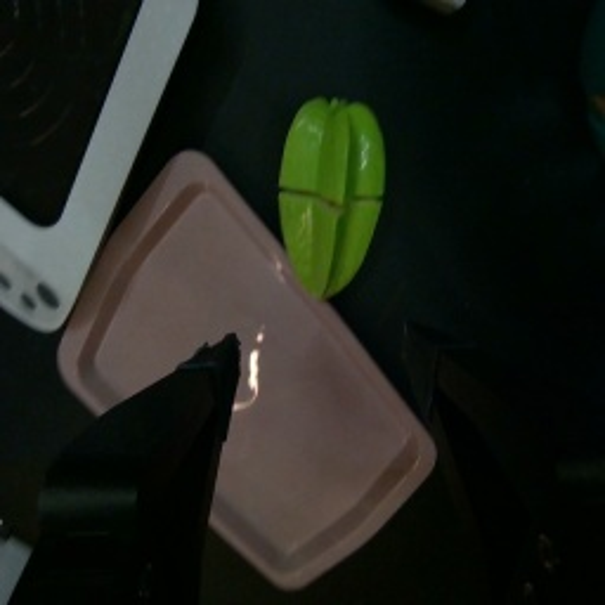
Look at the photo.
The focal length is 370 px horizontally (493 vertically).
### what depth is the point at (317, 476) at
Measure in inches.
9.5 inches.

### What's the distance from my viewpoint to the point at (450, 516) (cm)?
24.2 centimetres.

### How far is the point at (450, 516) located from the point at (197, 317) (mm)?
188 millimetres.

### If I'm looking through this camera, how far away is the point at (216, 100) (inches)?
7.2 inches.

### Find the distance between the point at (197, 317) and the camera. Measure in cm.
21.5 centimetres.

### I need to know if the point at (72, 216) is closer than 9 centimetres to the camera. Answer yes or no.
No.

